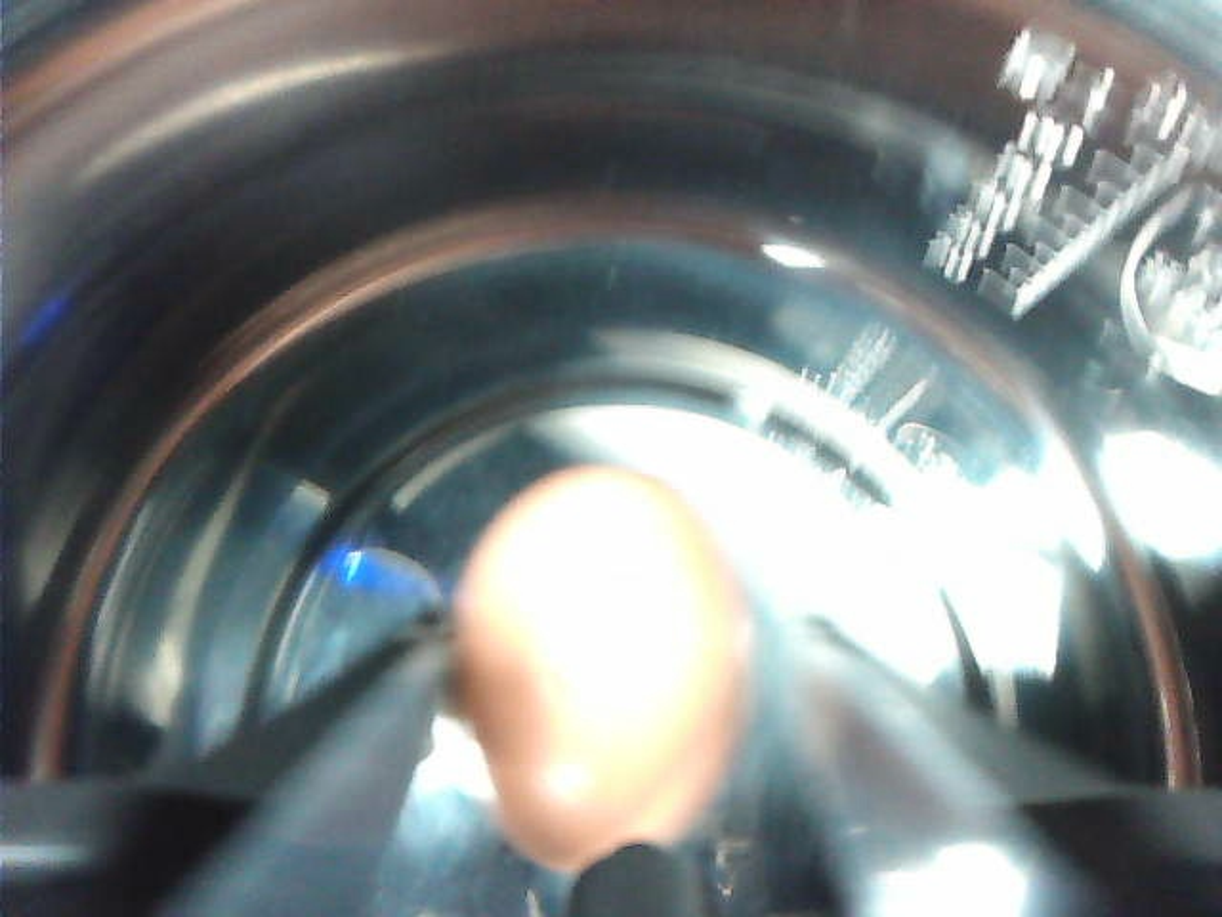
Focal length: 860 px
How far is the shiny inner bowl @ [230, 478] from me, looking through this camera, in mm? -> About 172 mm.
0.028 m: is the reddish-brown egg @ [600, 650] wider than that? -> yes
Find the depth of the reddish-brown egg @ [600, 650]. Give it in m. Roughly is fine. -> Estimated at 0.12 m.
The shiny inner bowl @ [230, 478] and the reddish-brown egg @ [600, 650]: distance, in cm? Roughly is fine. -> Just about 9 cm.
